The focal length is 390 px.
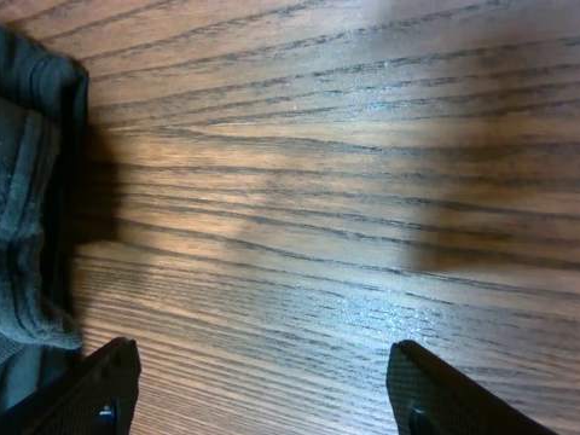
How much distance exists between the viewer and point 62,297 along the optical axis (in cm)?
17.0

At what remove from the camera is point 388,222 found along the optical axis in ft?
0.369

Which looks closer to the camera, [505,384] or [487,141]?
[487,141]

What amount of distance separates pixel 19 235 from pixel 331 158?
0.327 ft

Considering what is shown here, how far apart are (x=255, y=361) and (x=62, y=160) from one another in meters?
0.105

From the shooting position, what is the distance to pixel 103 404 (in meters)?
0.073

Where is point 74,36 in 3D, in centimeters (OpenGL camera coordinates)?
(-7.0, 5.9, -12.1)

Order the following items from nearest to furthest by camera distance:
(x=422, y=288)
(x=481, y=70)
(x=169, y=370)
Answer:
(x=481, y=70) < (x=422, y=288) < (x=169, y=370)

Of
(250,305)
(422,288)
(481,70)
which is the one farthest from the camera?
(250,305)

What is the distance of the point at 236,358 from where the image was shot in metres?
0.152

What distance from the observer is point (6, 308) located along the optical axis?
120 mm

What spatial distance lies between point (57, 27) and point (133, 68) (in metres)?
0.031

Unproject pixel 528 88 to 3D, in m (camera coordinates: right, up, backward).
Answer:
(0.053, 0.029, -0.090)

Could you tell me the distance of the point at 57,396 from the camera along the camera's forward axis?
0.061 meters

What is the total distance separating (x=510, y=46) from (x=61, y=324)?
15.8 centimetres

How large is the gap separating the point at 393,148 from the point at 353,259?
3.5 centimetres

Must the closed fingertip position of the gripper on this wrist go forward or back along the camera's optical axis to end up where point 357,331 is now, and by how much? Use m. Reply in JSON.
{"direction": "forward", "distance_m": 0.035}

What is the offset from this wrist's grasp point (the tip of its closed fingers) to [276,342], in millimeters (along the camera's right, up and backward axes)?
(2, -11, -48)

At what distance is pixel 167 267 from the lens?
0.146 m

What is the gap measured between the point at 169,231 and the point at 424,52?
9.8 cm

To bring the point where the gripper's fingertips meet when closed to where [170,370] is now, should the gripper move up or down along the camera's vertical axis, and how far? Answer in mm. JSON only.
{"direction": "down", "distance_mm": 33}

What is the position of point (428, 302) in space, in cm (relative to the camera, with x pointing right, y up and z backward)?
(4.0, -2.5, -11.8)

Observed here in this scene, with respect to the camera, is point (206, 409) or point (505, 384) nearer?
point (505, 384)

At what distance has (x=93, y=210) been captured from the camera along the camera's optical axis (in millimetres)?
147

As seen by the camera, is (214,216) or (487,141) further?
(214,216)

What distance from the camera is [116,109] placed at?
12.6 centimetres

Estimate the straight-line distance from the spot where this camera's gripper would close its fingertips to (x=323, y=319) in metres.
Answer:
0.041
